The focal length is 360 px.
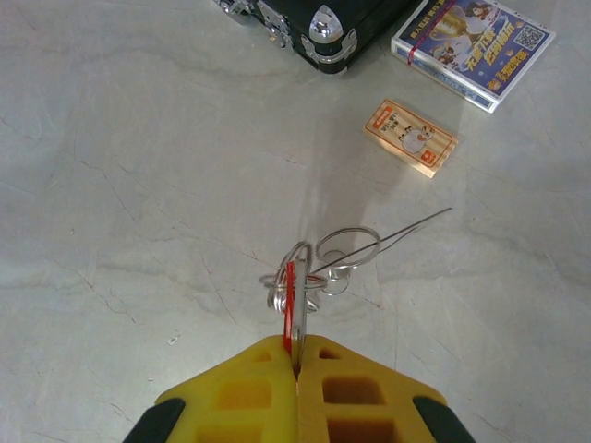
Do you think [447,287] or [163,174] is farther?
[163,174]

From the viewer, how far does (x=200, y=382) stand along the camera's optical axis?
2.76 inches

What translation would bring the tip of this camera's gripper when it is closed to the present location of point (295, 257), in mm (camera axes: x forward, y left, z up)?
(178, -2, 9)

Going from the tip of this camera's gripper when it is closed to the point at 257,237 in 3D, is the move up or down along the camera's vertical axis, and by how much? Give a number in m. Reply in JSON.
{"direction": "up", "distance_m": 0.024}

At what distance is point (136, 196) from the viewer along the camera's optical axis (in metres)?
0.311

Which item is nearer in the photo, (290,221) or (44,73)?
(290,221)

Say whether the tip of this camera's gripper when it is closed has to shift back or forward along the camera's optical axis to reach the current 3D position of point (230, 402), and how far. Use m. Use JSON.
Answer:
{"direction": "back", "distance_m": 0.020}

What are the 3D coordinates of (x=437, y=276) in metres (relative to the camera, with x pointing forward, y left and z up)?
(0.248, -0.100, -0.037)

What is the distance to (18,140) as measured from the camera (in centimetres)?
35.1

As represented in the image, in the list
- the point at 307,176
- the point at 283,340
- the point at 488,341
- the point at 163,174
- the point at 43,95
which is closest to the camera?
the point at 283,340

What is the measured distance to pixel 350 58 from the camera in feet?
0.845

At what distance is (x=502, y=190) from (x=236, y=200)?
0.193 meters

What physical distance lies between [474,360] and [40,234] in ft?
1.211

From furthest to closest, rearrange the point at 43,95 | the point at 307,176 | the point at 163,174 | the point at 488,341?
the point at 43,95
the point at 163,174
the point at 307,176
the point at 488,341

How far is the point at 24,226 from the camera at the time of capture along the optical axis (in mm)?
333

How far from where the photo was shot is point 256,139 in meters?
0.294

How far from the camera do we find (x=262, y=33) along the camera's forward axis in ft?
1.009

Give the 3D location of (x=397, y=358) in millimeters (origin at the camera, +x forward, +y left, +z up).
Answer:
(246, -72, -92)

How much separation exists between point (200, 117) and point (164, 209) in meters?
0.083

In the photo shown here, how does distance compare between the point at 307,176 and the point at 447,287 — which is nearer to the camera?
the point at 447,287

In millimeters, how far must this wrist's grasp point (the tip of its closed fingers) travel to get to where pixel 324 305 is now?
172

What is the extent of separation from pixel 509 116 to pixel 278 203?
6.94 inches

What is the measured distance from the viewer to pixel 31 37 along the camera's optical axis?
0.368 meters

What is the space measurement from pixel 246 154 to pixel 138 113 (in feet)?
0.373

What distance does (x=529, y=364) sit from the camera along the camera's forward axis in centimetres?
22.8

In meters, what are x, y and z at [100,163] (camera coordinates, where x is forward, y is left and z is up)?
(0.325, 0.172, 0.053)

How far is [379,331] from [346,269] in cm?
4.8
